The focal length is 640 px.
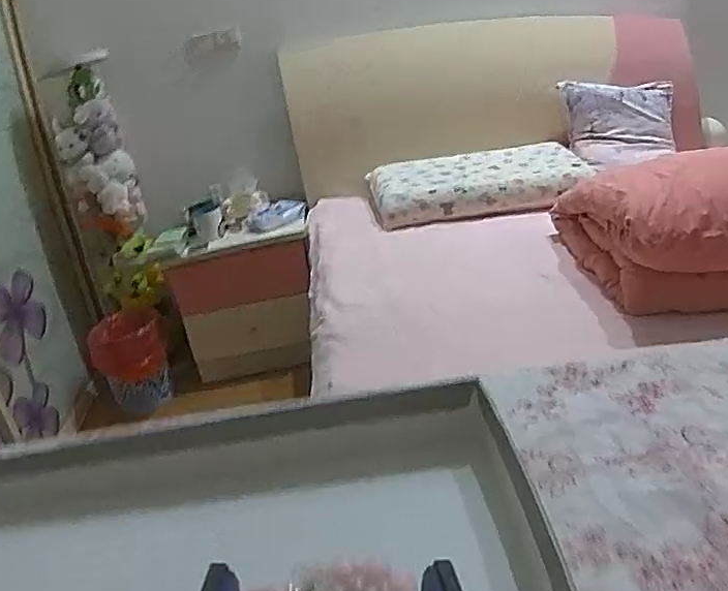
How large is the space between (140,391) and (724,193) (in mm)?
1745

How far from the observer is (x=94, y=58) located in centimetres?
191.7

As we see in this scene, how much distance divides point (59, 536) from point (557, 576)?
25.0 cm

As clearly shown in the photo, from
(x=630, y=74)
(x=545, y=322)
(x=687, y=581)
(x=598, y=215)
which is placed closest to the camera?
(x=687, y=581)

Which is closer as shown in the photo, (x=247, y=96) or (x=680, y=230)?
(x=680, y=230)

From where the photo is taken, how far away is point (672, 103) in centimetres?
210.1

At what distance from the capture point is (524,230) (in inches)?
64.66

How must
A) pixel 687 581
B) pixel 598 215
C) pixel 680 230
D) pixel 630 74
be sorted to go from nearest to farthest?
pixel 687 581 < pixel 680 230 < pixel 598 215 < pixel 630 74

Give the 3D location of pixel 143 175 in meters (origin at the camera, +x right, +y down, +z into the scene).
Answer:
(-0.783, -0.460, 2.190)

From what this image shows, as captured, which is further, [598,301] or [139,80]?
[139,80]

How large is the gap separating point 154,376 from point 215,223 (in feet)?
1.762

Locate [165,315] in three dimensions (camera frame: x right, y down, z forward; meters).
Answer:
(-0.677, 0.055, 2.119)

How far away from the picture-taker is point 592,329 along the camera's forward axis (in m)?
1.100

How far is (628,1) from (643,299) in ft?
5.101

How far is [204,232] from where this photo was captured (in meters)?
2.034

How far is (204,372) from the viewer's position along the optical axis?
82.54 inches

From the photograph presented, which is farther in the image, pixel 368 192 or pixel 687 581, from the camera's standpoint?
pixel 368 192

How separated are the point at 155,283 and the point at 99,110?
0.632 meters

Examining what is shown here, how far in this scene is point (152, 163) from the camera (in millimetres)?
2179

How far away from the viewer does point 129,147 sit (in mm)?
2151

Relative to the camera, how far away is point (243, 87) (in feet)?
6.966

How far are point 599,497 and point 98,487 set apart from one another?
25.6 centimetres

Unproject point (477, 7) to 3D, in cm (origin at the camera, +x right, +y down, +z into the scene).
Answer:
(40.0, -103.5, 207.3)
